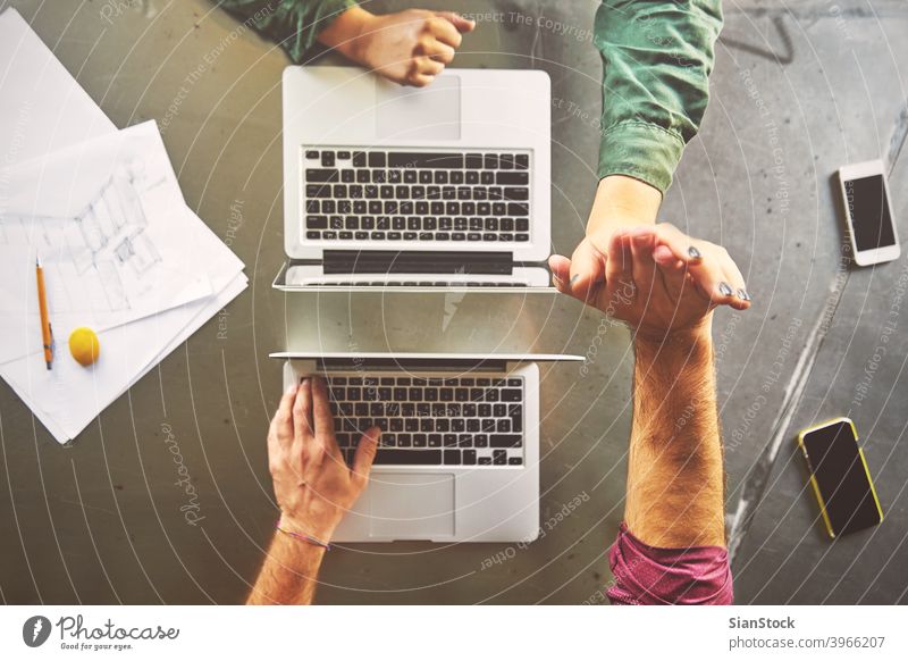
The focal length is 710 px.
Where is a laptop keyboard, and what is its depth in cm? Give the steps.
Pixel: (417, 194)
Edges: (303, 192), (528, 197)
Size in pixels = sqrt((528 - 303)^2 + (197 - 192)^2) = 225 px
True size: about 26.2 cm
Distance = focal length * true size / size in pixels = 710 * 26.2 / 225 = 82.7 cm
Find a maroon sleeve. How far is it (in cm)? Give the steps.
Pixel: (667, 574)
Edges: (611, 566), (730, 580)
Size in pixels = sqrt((730 - 611)^2 + (580 - 566)^2) = 120 px
True size: about 14.4 cm
Distance = focal length * true size / size in pixels = 710 * 14.4 / 120 = 85.2 cm
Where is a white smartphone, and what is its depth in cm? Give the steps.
Pixel: (868, 212)
Edges: (859, 162), (879, 262)
Size in pixels = sqrt((879 - 859)^2 + (262 - 162)^2) = 102 px
True size: about 12.5 cm
Distance = focal length * true size / size in pixels = 710 * 12.5 / 102 = 87.0 cm
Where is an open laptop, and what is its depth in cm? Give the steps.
Pixel: (437, 441)
Edges: (271, 354), (537, 498)
Size in pixels = sqrt((537 - 271)^2 + (498 - 354)^2) = 302 px
True size: about 35.9 cm
Distance = focal length * true size / size in pixels = 710 * 35.9 / 302 = 84.4 cm
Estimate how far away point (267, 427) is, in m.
0.880
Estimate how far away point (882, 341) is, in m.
0.891
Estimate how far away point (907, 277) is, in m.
0.887
